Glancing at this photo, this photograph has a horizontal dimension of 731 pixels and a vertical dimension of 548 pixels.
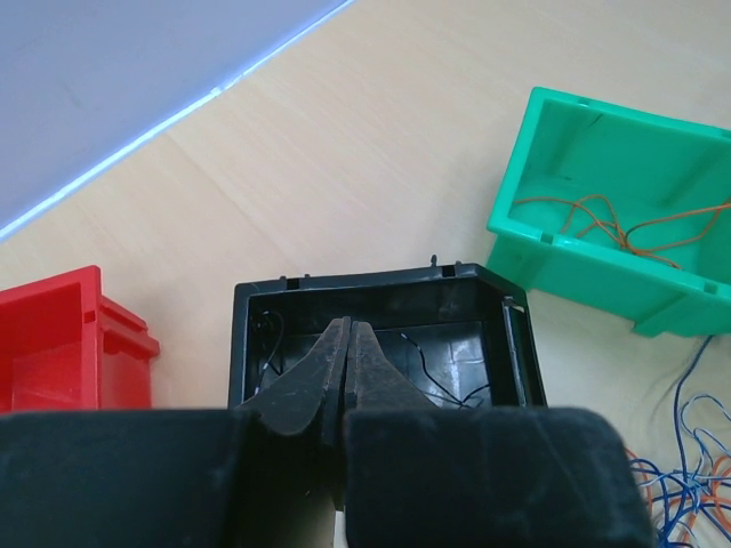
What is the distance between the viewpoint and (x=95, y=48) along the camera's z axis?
33.8 centimetres

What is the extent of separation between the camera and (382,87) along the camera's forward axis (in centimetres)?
41.5

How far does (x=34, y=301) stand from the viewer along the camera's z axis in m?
0.267

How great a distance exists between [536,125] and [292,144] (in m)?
0.206

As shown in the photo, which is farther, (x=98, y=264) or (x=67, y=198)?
(x=67, y=198)

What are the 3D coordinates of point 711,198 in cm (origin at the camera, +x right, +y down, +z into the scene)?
(24.5, -5.9, 31.6)

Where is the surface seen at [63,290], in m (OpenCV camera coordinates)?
(-0.183, 0.006, 0.265)

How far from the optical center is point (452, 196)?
362 mm

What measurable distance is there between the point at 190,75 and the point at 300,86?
10.1 centimetres

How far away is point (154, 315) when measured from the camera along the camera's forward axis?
336mm

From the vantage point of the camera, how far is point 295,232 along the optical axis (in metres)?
0.358

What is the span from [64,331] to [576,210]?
385 millimetres

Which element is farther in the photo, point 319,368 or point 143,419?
point 319,368

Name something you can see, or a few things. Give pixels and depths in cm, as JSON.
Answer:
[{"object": "green bin", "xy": [568, 266], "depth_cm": 27.5}, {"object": "black bin", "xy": [377, 284], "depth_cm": 25.2}]

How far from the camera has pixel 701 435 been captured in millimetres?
281

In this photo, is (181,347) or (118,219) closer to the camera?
(181,347)

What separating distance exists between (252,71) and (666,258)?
0.397m

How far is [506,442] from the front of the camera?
0.033 metres
